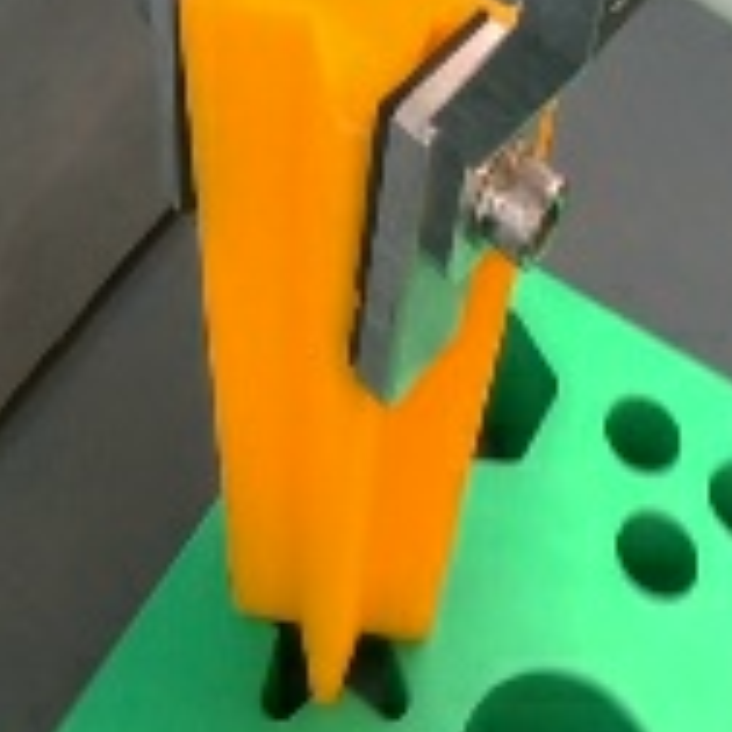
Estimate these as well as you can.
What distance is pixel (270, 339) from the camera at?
~15.7cm
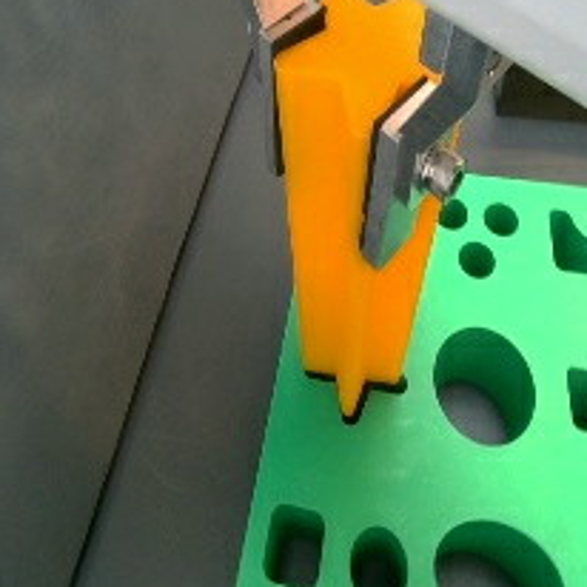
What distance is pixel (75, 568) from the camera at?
~26.6cm
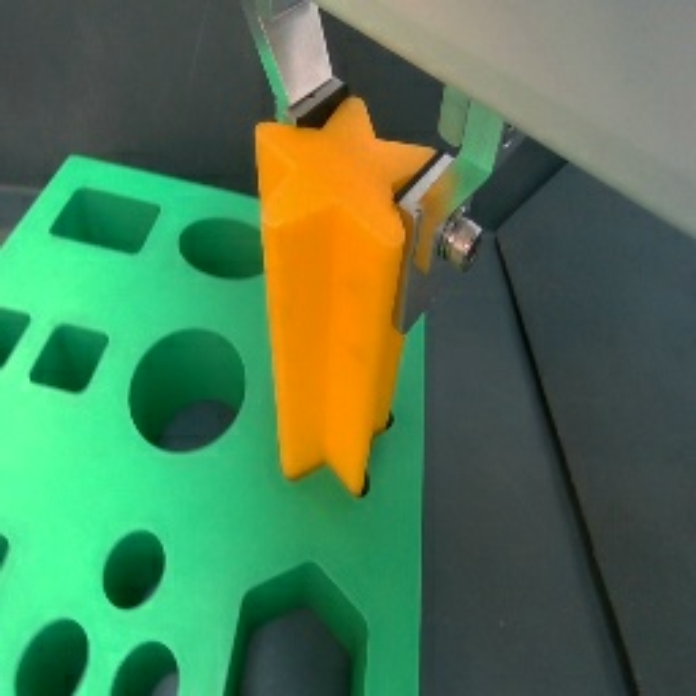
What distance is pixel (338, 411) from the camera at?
~15.9cm
